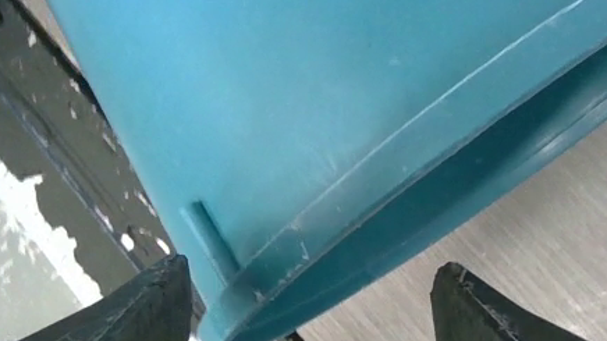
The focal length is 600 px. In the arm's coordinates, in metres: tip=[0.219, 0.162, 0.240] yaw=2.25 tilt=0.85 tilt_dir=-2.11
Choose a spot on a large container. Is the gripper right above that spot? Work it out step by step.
Large container: at (365, 25)
Where the gripper would land: (310, 272)
Error right in the image ≈ 0.015 m
Error up in the image ≈ 0.058 m
Image right, in the arm's axes = (cos(yaw), sin(yaw)) = (cos(2.25), sin(2.25)) = (-0.628, 0.778)
Image up, in the arm's axes = (-sin(yaw), cos(yaw)) = (-0.778, -0.628)
Move = error right × image right + error up × image up = 0.015 × (-0.628, 0.778) + 0.058 × (-0.778, -0.628) = (-0.055, -0.025) m
Goal = tip + move = (0.219, 0.162) + (-0.055, -0.025) = (0.164, 0.137) m
Length of the move = √((-0.055)² + (-0.025)²) = 0.060 m
Lined up (within 0.02 m)? 0.060 ≥ 0.02, so no
